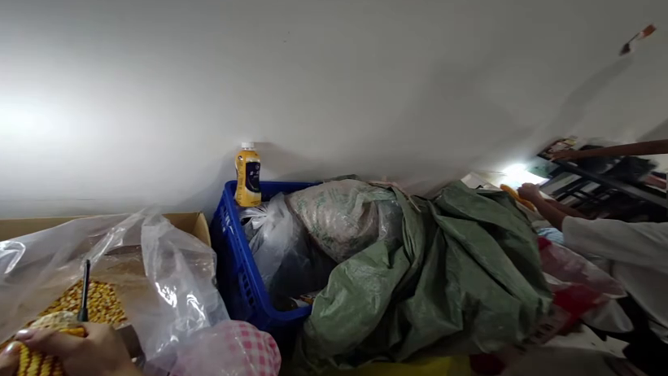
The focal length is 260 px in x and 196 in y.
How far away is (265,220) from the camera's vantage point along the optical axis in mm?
632

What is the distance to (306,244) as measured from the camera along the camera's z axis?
0.68 meters

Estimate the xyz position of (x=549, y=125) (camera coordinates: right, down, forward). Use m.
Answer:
(1.229, -0.483, 1.571)

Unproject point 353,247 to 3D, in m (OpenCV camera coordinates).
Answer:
(0.039, 0.177, 0.610)

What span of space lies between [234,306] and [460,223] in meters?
0.53

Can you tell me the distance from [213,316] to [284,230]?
0.34m

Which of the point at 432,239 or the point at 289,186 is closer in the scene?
the point at 432,239

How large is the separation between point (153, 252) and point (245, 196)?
0.27m

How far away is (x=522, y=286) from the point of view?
1.522 feet

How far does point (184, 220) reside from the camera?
680 mm

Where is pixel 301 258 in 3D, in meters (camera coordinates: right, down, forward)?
(-0.084, 0.226, 0.650)

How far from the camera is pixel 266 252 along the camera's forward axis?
0.59 meters

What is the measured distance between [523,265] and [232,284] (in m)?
0.58

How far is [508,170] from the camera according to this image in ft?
5.30

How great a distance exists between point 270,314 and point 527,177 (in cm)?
181.1

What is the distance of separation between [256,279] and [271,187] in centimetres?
39.5

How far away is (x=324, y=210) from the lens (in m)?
0.64

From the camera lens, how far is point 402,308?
19.04 inches

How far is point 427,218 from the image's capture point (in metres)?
0.64
